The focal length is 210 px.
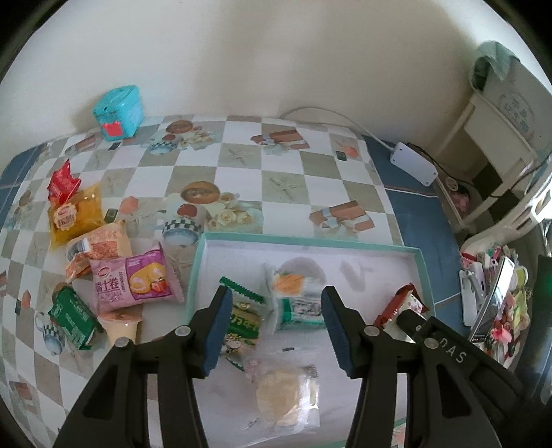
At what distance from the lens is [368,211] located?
12.08 inches

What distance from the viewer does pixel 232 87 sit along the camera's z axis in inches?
12.62

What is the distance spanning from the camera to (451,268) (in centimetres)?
29.6

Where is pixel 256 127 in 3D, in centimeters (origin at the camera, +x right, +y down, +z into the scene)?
(-3.5, -20.2, 35.4)

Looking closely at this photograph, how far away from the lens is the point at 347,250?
25.1 cm

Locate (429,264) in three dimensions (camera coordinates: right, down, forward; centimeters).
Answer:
(26.0, 4.7, 28.7)

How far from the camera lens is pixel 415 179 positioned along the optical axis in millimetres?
397

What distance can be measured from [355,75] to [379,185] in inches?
9.02

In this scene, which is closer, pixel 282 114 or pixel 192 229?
pixel 192 229

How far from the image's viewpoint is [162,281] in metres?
0.181

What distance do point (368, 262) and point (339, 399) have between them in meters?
0.178

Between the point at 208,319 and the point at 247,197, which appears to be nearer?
the point at 208,319

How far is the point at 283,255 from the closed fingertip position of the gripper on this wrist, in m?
0.115

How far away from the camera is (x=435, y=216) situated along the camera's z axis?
1.155ft

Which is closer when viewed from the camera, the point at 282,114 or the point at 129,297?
the point at 129,297

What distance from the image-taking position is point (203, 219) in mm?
250

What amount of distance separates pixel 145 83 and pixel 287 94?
286 mm

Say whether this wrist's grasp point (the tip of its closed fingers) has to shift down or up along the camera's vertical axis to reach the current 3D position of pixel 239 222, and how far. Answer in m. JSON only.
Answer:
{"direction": "up", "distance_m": 0.053}

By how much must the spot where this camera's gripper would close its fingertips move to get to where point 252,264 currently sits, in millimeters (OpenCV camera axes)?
(-25, -5, 102)

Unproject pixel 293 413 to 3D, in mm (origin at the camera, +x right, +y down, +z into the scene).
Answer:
(15, 144, 128)

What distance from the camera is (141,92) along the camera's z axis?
11.12 inches

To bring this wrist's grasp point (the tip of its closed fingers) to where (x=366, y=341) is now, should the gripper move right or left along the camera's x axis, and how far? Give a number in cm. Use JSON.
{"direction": "right", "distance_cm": 3.5}

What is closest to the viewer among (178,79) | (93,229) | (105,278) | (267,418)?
(267,418)

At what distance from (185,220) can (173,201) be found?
3.7cm

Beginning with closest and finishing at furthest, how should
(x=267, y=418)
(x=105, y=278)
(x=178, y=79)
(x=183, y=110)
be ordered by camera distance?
(x=267, y=418) → (x=105, y=278) → (x=178, y=79) → (x=183, y=110)

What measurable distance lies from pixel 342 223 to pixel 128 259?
26.8 cm

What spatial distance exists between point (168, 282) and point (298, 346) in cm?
14.7
